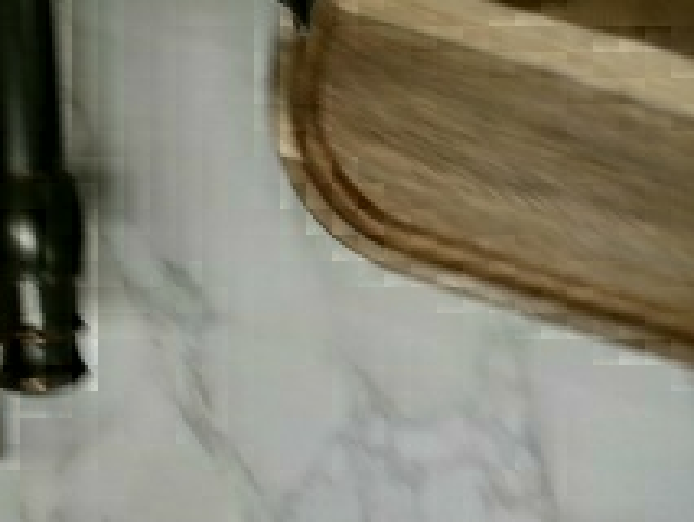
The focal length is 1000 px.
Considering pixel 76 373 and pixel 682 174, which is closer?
pixel 76 373

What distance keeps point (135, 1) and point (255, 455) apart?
159 mm

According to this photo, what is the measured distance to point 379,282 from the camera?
33.7 cm

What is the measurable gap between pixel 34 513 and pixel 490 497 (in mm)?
159

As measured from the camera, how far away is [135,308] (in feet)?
1.137

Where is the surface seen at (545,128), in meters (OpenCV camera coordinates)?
(0.062, -0.041, 0.313)

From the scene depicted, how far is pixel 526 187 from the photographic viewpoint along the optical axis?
1.035 ft

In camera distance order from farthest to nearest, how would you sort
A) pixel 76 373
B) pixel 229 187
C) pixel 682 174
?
1. pixel 229 187
2. pixel 682 174
3. pixel 76 373

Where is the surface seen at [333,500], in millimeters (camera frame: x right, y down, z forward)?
(-4, 82, 350)

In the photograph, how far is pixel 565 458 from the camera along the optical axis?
13.35 inches

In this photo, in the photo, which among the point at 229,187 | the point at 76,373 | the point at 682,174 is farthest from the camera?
the point at 229,187

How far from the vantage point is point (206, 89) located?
33.5 cm

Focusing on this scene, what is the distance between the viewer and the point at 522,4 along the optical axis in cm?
31.0

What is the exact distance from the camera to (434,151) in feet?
1.038

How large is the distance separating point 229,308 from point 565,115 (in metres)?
0.128

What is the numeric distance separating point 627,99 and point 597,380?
9.3 centimetres

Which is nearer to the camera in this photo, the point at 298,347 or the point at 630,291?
the point at 630,291

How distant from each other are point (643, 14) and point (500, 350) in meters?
0.117

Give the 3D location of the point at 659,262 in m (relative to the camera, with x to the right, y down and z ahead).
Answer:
(0.098, 0.000, 0.315)

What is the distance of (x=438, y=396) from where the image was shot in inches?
13.41

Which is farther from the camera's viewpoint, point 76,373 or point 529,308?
point 529,308

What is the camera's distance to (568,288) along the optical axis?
0.318 meters

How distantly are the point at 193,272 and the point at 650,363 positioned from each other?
155 mm
